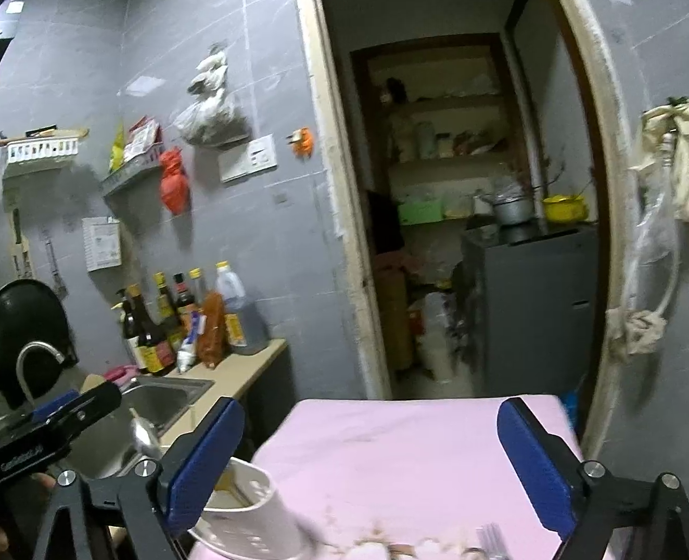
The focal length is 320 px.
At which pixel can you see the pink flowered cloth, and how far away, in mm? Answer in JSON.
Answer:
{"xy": [406, 449], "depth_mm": 397}

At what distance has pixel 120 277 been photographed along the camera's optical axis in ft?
2.859

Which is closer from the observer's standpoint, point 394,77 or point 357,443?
point 357,443

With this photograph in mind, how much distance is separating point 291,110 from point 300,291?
47.1cm

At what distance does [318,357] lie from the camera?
0.876 meters

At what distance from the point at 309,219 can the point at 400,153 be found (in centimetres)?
134.8

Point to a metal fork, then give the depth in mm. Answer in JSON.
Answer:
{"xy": [495, 558], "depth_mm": 202}

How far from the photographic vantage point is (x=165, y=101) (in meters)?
0.784

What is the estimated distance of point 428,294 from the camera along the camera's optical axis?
1.736 meters

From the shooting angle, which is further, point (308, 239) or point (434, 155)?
point (434, 155)

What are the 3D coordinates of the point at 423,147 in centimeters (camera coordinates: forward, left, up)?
(181.9, -47.1, 83.2)

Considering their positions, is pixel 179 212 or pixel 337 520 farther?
pixel 179 212

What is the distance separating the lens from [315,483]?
35.9cm

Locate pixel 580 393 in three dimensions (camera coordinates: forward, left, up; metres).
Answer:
(0.844, -0.827, -0.382)

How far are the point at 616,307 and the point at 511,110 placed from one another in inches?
57.61

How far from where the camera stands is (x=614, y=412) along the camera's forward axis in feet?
2.152

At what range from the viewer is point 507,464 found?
0.324 meters

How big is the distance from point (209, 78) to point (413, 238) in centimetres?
154.6

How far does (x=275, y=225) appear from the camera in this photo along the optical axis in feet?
2.625
